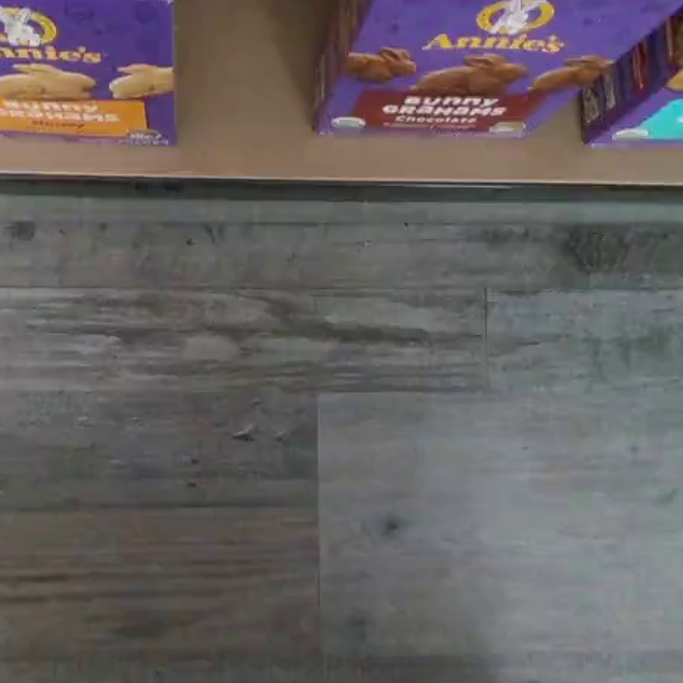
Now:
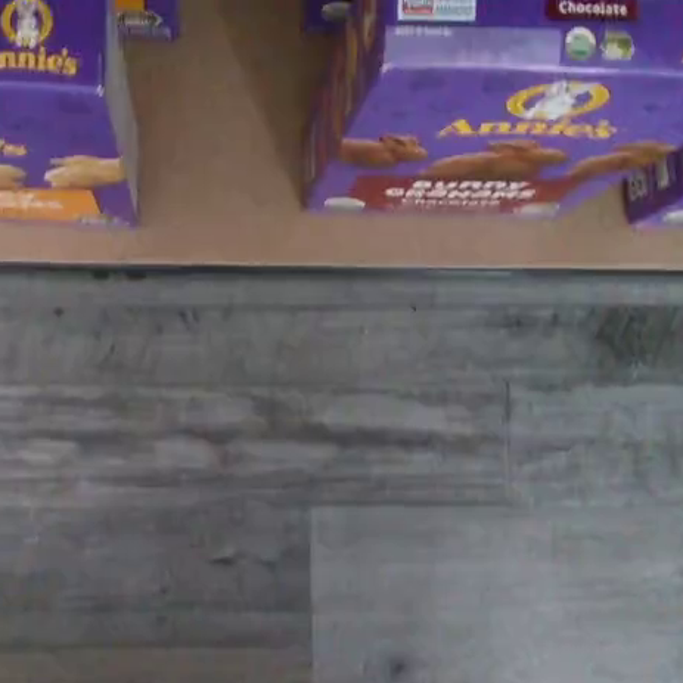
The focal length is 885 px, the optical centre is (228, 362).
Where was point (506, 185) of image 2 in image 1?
[481, 101]
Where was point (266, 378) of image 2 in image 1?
[279, 283]
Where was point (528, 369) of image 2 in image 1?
[503, 276]
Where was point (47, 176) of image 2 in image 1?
[112, 85]
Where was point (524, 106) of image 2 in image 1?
[490, 22]
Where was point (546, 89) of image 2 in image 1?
[506, 5]
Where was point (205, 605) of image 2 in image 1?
[228, 474]
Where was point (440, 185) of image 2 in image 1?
[427, 101]
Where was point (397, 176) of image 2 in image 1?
[392, 91]
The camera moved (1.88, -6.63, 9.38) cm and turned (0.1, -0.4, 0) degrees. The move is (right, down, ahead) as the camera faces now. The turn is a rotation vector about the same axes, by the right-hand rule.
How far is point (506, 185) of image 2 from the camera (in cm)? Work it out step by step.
Same point in image 1: (481, 101)
Lens distortion: small
Without the rotation = (481, 101) rotated by (-0.1, 0.4, 0) degrees = (488, 102)
Disparity in y = 102 - 185 = -83 px
Pixels from centre = 102 - 362 = -260 px
Depth = (focal length · move down - pixels from centre · move ahead) / disparity = (885 · (-6.63) - (-260) · 9.38) / (-83) = (-5867.55 - (-2438.8)) / (-83) = -3428.75 / (-83) = 41.3 cm
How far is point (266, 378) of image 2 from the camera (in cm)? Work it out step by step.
Same point in image 1: (279, 283)
Lens distortion: small
Without the rotation = (279, 283) rotated by (-0.1, 0.4, 0) degrees = (285, 285)
Disparity in y = 285 - 378 = -93 px
Pixels from centre = 285 - 362 = -77 px
Depth = (focal length · move down - pixels from centre · move ahead) / disparity = (885 · (-6.63) - (-77) · 9.38) / (-93) = (-5867.55 - (-722.26)) / (-93) = -5145.29 / (-93) = 55.3 cm
